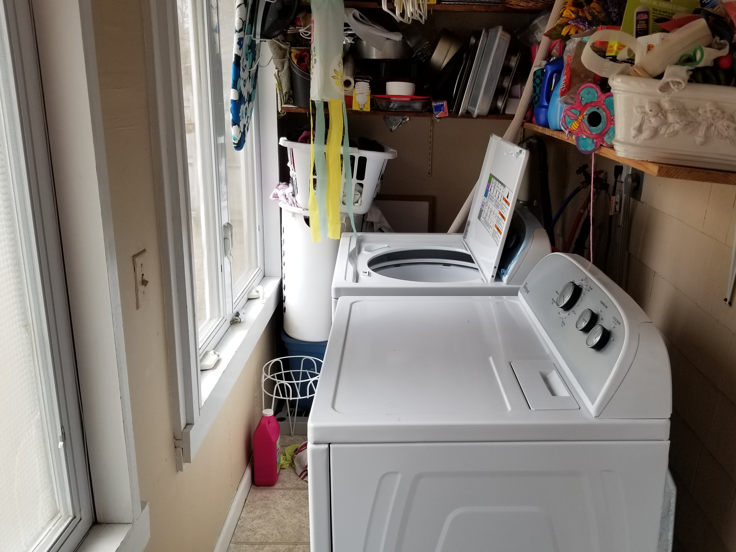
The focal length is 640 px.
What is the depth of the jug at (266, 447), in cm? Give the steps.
Endpoints: (267, 409), (264, 485)
Real size ≈ 29.8 cm
Size in pixels = √((267 - 264)² + (485 - 409)²) = 76 px
Depth = focal length × real size / size in pixels = 640 × 29.8 / 76 = 250.9 cm
